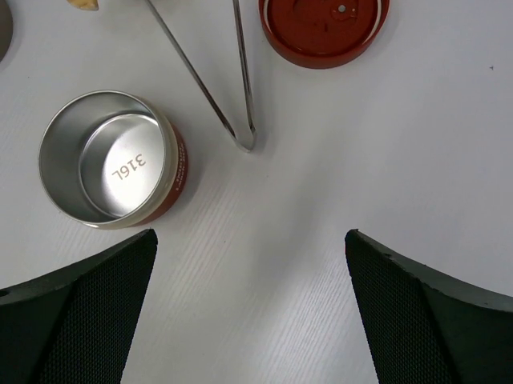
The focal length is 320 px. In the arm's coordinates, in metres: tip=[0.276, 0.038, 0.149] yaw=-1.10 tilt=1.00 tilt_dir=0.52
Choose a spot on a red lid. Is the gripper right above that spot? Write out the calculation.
Red lid: pixel (317, 34)
Where the gripper would land: (263, 236)
Offset right in the image ≈ 0.051 m
Offset up in the image ≈ 0.187 m
Image right, in the arm's axes = (cos(yaw), sin(yaw)) = (cos(-1.10), sin(-1.10)) = (0.454, -0.891)
Image up, in the arm's axes = (-sin(yaw), cos(yaw)) = (0.891, 0.454)
Move = offset right × image right + offset up × image up = 0.051 × (0.454, -0.891) + 0.187 × (0.891, 0.454) = (0.190, 0.039) m
Target = tip + move = (0.276, 0.038) + (0.190, 0.039) = (0.466, 0.077) m
Distance to move = √(0.190² + 0.039²) = 0.194 m
Lined up (within 0.02 m)? 0.194 ≥ 0.02, so no
